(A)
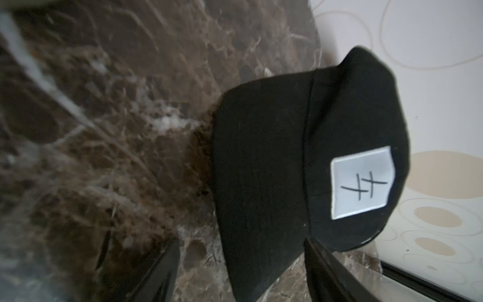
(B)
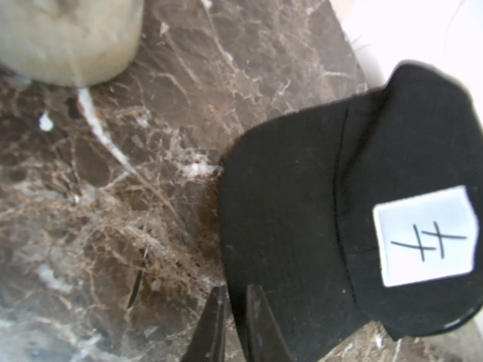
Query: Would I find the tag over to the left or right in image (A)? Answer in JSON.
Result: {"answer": "right"}
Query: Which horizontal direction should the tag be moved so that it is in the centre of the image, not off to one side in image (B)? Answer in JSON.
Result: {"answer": "left"}
